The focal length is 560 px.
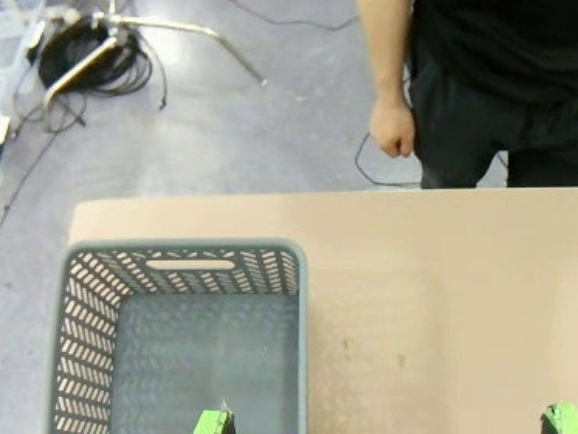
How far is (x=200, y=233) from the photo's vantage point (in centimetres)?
61.5

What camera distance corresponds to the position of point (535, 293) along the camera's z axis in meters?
0.543

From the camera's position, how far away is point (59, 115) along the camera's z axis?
1.806 m

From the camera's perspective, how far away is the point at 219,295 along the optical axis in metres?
0.580

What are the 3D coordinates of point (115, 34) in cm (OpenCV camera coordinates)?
(-58.3, -59.5, 173.7)

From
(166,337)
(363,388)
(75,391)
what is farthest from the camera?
(166,337)

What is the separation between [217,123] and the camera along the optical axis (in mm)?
1713

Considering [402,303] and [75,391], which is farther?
[402,303]

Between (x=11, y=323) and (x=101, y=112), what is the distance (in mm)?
730

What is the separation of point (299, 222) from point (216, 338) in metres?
0.153

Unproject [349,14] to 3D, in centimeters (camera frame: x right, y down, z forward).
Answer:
(19.5, -70.2, 186.0)

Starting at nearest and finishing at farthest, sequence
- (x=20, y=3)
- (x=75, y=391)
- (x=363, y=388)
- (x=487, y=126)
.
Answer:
(x=75, y=391) → (x=363, y=388) → (x=487, y=126) → (x=20, y=3)

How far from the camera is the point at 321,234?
59.9 cm

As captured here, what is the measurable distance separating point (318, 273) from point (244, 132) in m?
1.165

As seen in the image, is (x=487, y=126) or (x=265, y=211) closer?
(x=265, y=211)

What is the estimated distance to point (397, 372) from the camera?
530 millimetres

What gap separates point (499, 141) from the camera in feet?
2.502

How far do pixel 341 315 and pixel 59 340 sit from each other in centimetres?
27.6

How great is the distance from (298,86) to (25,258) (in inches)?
39.38

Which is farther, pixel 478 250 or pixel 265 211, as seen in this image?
pixel 265 211

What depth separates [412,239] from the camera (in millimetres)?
585

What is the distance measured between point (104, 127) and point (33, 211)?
1.154ft

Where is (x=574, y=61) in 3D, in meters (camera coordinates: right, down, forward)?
(0.332, -0.190, 0.589)
